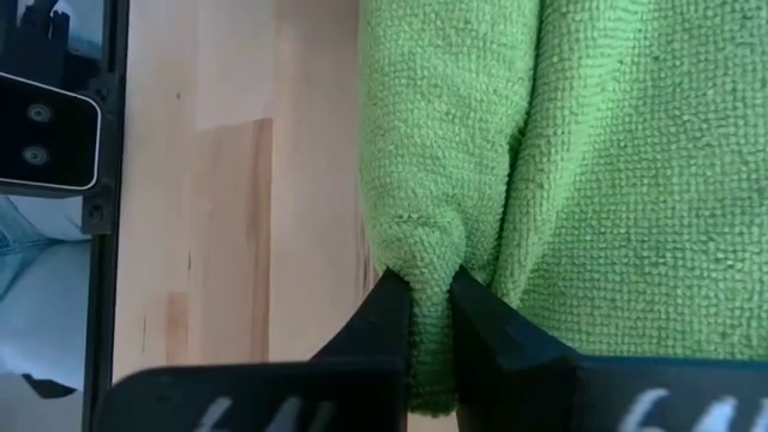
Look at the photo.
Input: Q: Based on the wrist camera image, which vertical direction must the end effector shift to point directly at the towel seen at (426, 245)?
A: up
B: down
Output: A
